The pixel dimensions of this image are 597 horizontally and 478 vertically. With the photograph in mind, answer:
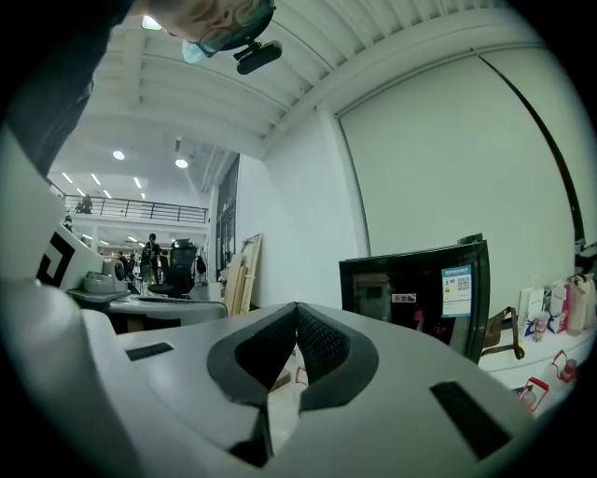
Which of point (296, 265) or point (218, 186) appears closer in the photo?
point (296, 265)

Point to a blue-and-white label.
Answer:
(456, 281)

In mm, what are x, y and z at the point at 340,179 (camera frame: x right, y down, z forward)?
(320, -429, 1015)

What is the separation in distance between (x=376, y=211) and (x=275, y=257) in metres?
1.125

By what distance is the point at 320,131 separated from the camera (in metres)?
1.214

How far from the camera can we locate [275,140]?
5.622 ft

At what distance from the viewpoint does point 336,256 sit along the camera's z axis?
104.2 centimetres

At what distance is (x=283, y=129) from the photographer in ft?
5.067

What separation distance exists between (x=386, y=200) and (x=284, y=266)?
3.666 feet

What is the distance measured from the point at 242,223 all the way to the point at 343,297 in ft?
7.413

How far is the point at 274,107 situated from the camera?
1379 mm

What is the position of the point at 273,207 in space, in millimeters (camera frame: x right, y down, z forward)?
(-309, -341, 1680)

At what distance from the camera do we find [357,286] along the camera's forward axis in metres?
0.371

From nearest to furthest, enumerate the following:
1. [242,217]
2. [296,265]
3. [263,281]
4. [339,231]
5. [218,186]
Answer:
[339,231] < [296,265] < [263,281] < [242,217] < [218,186]

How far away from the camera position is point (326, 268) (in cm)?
109.2

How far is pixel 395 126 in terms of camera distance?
0.820m

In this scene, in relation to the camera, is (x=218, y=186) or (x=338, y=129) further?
(x=218, y=186)

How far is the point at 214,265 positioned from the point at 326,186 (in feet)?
18.042
